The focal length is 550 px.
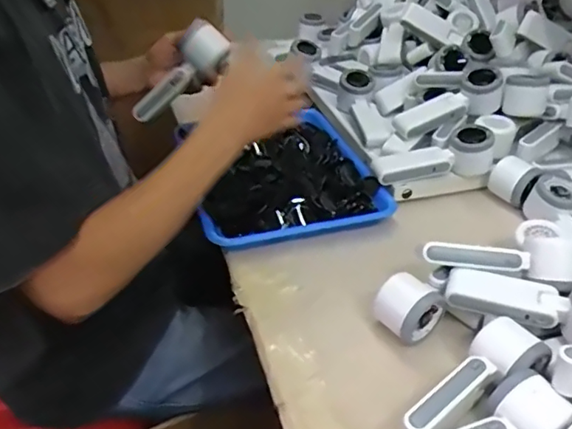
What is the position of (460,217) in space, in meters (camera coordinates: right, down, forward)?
(0.233, 0.004, 0.726)

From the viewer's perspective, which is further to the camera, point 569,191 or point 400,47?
point 400,47

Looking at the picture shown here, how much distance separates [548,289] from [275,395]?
28.6 centimetres

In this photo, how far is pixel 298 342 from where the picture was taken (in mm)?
571

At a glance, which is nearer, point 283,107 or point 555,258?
point 555,258

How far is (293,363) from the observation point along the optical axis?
543mm

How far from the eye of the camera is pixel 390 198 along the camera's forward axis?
739 millimetres

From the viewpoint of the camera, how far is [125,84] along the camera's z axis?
33.28 inches

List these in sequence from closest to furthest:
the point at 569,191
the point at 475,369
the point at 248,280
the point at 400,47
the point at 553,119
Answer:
1. the point at 475,369
2. the point at 248,280
3. the point at 569,191
4. the point at 553,119
5. the point at 400,47

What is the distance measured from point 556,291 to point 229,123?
39.4 cm

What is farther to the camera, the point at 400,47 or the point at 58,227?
the point at 400,47

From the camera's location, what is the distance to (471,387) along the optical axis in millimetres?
472

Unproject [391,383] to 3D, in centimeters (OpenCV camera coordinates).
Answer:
(10.3, 16.5, 53.1)

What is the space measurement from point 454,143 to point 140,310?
49.2cm

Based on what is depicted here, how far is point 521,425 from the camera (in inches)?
17.65

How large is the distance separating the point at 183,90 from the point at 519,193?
490 millimetres

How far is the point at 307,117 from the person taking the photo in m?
0.91

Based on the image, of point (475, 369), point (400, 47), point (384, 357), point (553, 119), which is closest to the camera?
point (475, 369)

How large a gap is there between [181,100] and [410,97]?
1.193 ft

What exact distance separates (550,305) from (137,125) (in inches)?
23.29

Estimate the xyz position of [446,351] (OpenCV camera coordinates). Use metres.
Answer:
(0.165, 0.140, 0.560)

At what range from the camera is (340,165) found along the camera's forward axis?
0.79 meters

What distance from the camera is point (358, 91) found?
0.91m
